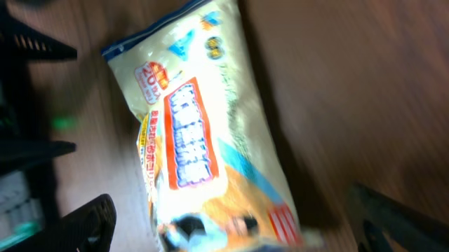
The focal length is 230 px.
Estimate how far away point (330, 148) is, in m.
0.176
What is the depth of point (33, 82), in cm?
30.3
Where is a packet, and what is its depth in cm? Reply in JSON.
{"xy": [222, 206], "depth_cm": 15.1}
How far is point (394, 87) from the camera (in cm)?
16.3
